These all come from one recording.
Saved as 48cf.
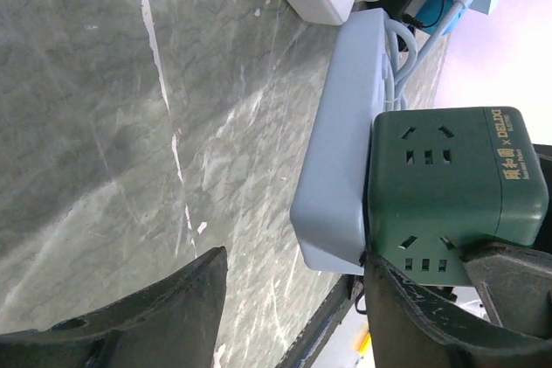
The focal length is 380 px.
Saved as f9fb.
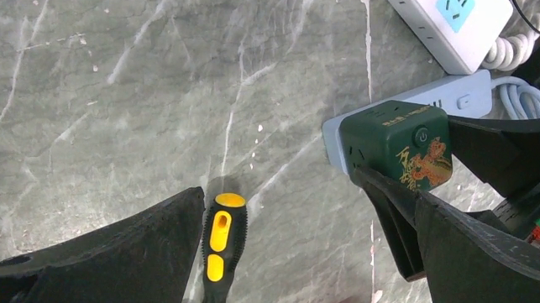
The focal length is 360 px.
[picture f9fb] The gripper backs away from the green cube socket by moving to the left.
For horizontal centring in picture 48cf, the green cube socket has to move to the left.
